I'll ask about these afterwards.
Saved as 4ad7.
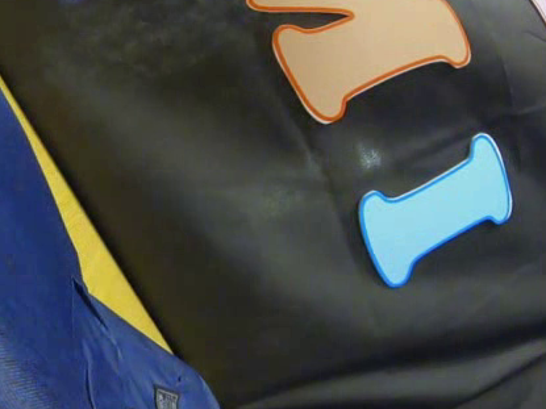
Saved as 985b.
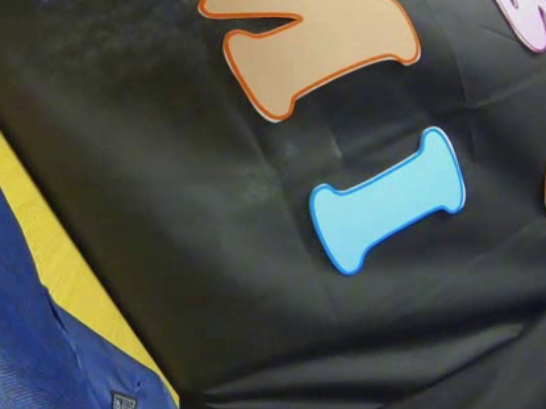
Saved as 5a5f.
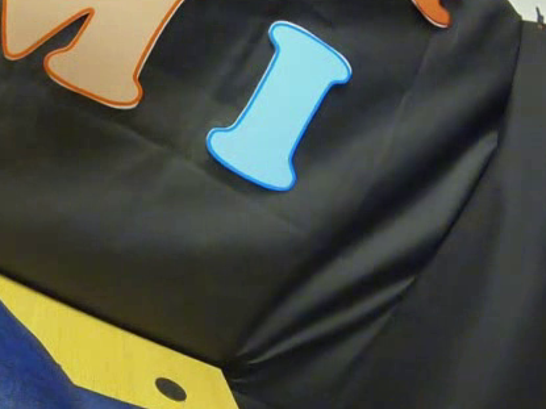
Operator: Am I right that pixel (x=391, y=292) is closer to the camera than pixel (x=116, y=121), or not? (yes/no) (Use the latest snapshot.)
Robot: No
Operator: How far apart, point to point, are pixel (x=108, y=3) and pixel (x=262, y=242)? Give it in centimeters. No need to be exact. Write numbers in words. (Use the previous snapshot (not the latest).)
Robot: Forty-four centimetres
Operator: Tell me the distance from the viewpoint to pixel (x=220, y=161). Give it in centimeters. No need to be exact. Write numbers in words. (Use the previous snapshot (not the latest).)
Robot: Fifty-seven centimetres
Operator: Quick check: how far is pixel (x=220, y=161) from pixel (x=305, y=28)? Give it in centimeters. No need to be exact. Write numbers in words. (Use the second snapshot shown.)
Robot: Twenty-five centimetres
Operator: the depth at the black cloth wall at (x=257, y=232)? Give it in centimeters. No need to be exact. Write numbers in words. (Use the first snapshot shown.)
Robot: Fifty-six centimetres
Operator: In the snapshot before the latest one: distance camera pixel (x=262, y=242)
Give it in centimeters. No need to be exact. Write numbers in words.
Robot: Sixty-two centimetres
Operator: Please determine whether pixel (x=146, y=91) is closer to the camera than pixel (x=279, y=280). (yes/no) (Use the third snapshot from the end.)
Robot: Yes
